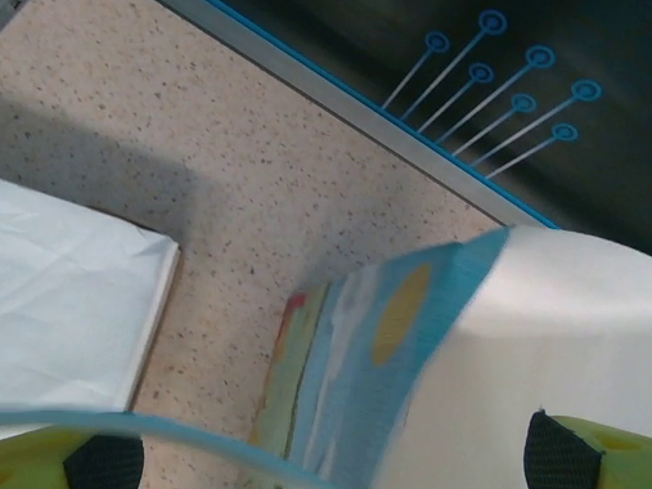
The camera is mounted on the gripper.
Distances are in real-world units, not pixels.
Going straight from the spot at pixel (273, 19) to the spot at pixel (305, 13) covers 35 millimeters.
The spot at pixel (516, 236) lies at a distance from the spot at pixel (522, 112) of about 266 millimeters.
In this image, the depth of the spot at pixel (362, 70) is roughly 400 millimeters.
